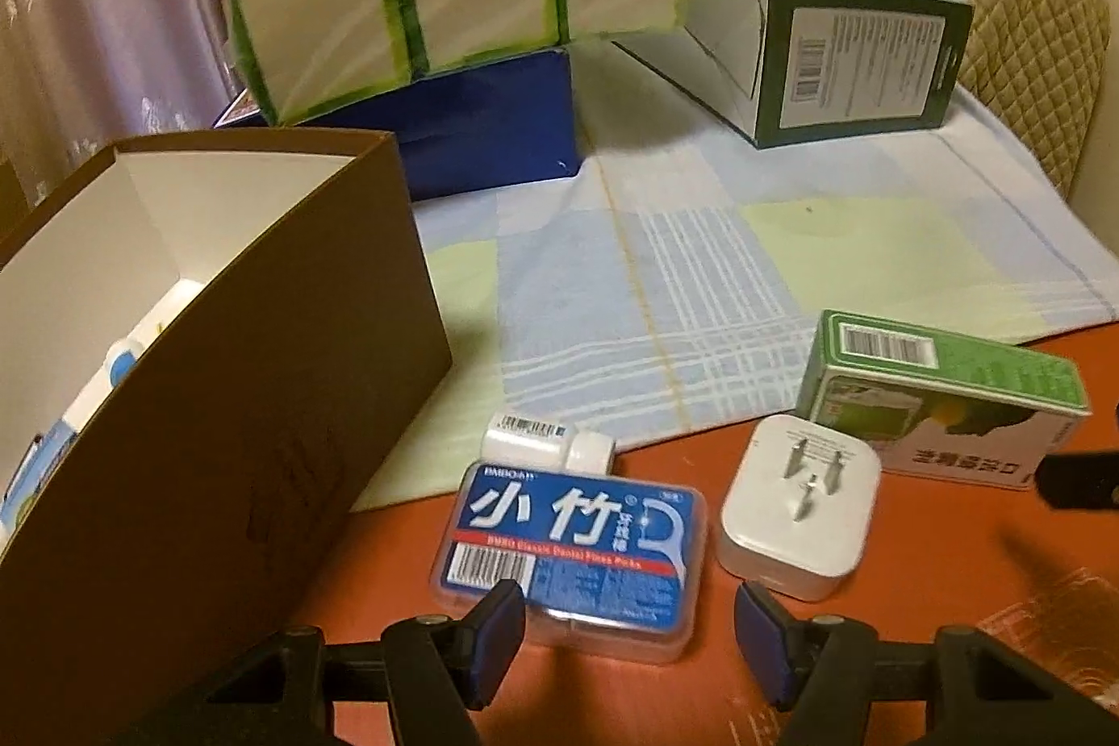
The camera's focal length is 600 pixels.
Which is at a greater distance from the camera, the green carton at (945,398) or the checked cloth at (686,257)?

The checked cloth

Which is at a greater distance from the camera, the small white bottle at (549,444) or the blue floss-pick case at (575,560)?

The small white bottle

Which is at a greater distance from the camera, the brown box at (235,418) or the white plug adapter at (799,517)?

The white plug adapter

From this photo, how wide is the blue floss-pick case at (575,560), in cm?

Approximately 5.7 cm

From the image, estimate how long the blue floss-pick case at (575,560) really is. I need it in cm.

Approximately 8.2 cm

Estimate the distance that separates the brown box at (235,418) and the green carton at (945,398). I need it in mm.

Approximately 234 mm

